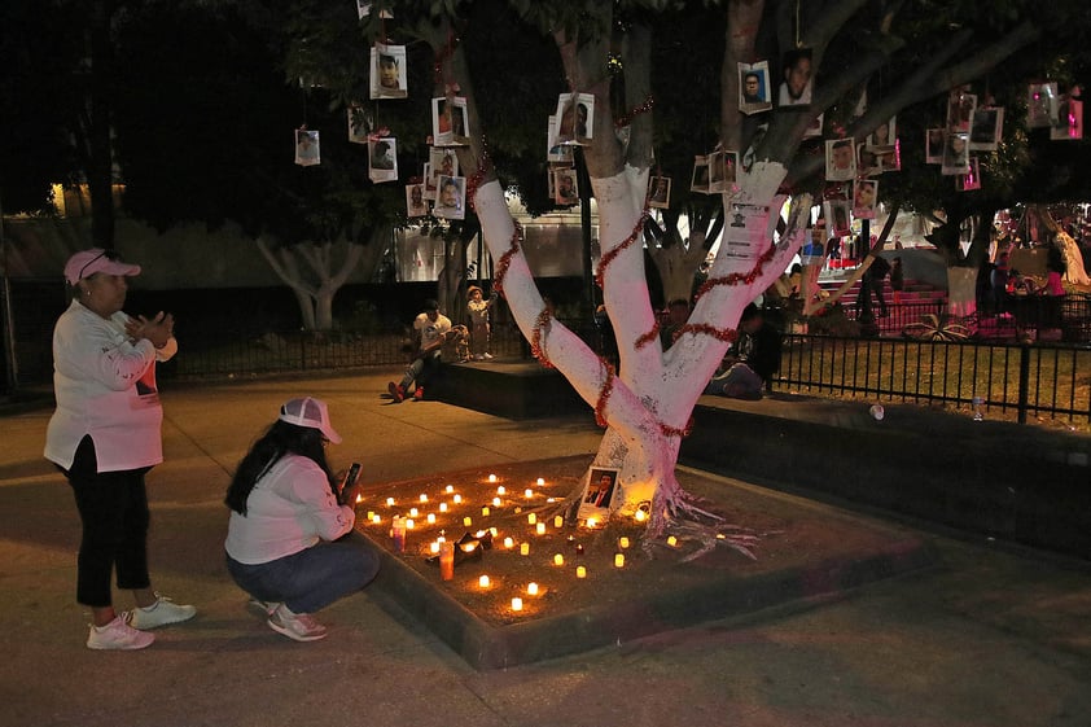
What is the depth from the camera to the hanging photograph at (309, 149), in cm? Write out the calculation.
Opposite edges: (304, 128), (304, 167)
True size parallel to the image plane ~ 33.3 cm
Size in pixels = 167 - 128 = 39 px
Focal length ~ 950 px
Distance from the camera = focal length * true size / size in pixels = 950 * 33.3 / 39 = 811.2 cm
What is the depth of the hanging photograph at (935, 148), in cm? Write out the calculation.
Opposite edges: (935, 128), (935, 164)
True size parallel to the image plane ~ 28.4 cm
Size in pixels = 164 - 128 = 36 px
Distance from the camera = focal length * true size / size in pixels = 950 * 28.4 / 36 = 749.4 cm
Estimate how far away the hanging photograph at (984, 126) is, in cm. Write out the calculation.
Opposite edges: (988, 105), (987, 151)
True size parallel to the image plane ~ 34.6 cm
Size in pixels = sqrt((988 - 987)**2 + (151 - 105)**2) = 46 px
Distance from the camera = focal length * true size / size in pixels = 950 * 34.6 / 46 = 714.6 cm
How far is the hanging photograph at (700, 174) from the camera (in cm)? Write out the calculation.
Opposite edges: (701, 155), (699, 194)
True size parallel to the image plane ~ 31.4 cm
Size in pixels = sqrt((701 - 699)**2 + (194 - 155)**2) = 39 px
Distance from the camera = focal length * true size / size in pixels = 950 * 31.4 / 39 = 764.9 cm
